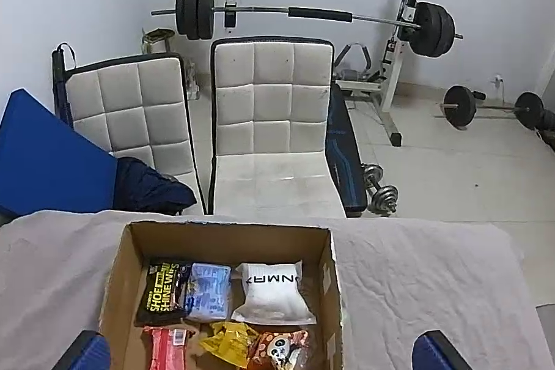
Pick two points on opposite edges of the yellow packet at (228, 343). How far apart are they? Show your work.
Real size ~ 6.3 cm
Endpoints: (220, 358), (240, 322)
Size in pixels = sqrt((240 - 220)**2 + (358 - 322)**2) = 41 px
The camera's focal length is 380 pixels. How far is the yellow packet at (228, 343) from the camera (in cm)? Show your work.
Distance = focal length * real size / size in pixels = 380 * 6.3 / 41 = 58.4 cm
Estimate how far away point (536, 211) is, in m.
1.840
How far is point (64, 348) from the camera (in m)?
0.541
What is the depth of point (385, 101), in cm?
221.1
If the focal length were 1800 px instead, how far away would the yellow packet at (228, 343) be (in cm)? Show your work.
Distance = focal length * real size / size in pixels = 1800 * 6.3 / 41 = 276.6 cm
